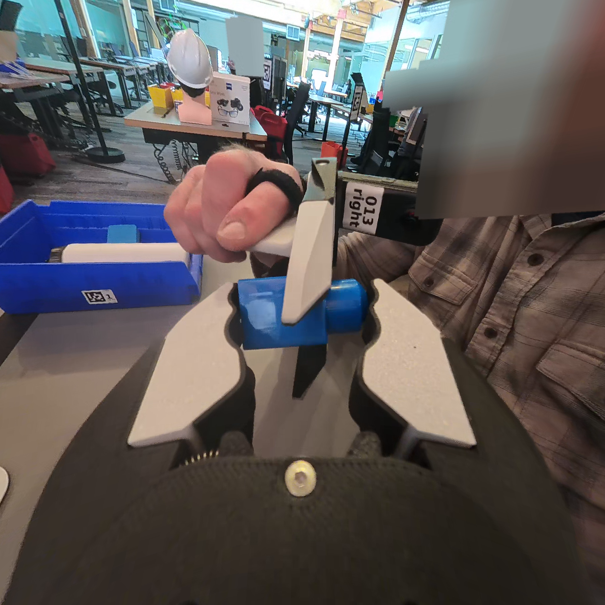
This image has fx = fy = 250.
Straight-line distance, the round cap @ (347,306) to the surface at (529,230)?
=> about 28.7 cm
Tell me the distance from the viewpoint to the round cap @ (347,306).
=> about 11.5 cm
closer to camera: the surface at (369,106) or the surface at (218,222)?
=> the surface at (218,222)
Give me the range from the camera to the surface at (529,230).
=> about 27.5 cm
The surface at (487,390) — depth?
=> about 7.0 cm
